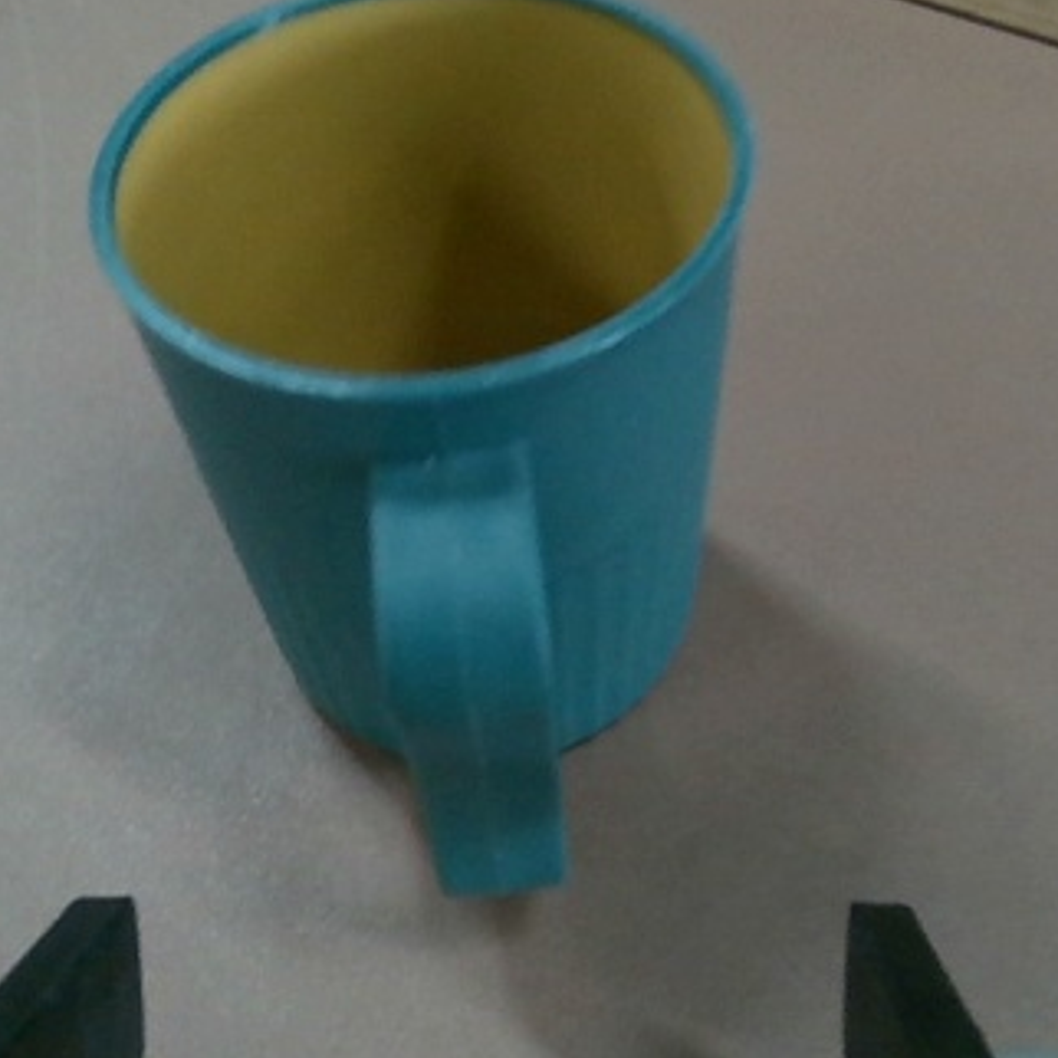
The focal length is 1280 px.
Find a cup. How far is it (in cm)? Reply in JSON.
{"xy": [418, 215], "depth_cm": 21.3}
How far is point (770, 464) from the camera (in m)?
0.250
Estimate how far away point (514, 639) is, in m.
0.134
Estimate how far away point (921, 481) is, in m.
0.246
